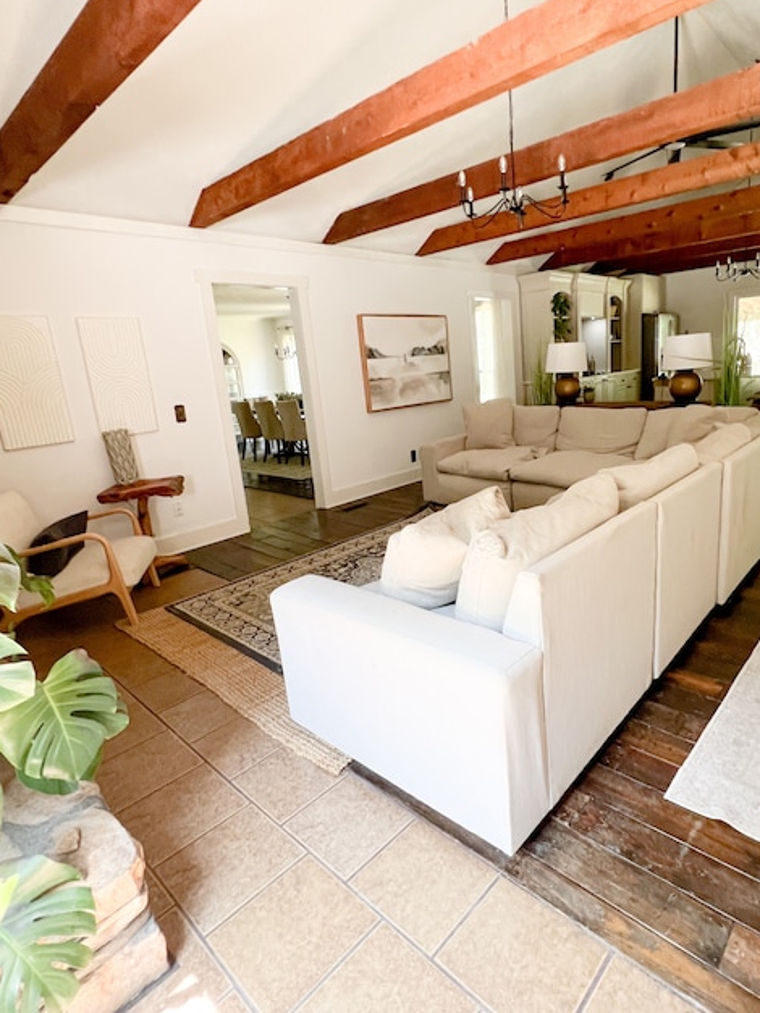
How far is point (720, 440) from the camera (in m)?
2.73
